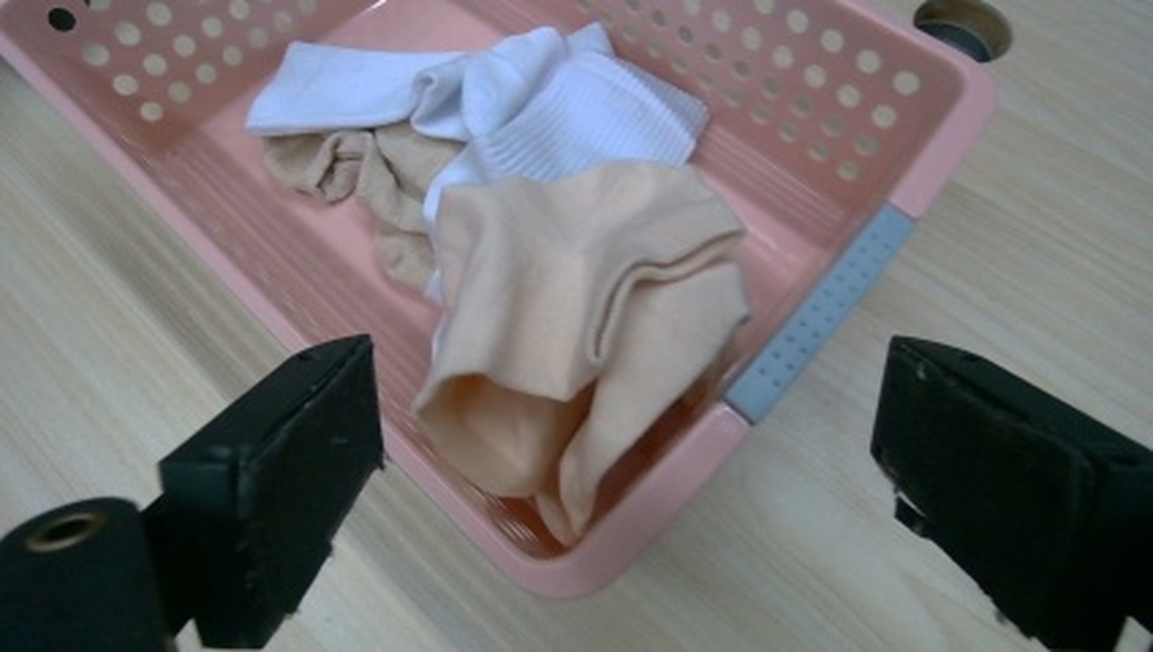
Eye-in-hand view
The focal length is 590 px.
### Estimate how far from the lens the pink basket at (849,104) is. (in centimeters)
22.4 cm

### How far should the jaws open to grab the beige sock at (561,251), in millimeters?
73 mm

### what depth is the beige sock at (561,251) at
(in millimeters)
183 mm

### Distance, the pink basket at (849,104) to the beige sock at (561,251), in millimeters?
132 mm

